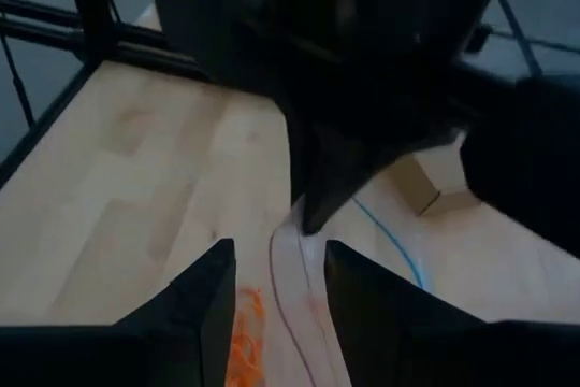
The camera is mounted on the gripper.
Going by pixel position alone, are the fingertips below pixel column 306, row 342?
no

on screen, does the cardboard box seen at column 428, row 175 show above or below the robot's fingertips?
above

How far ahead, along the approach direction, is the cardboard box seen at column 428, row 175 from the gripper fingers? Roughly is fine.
0.28m

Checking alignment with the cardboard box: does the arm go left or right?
right

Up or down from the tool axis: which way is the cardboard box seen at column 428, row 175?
down

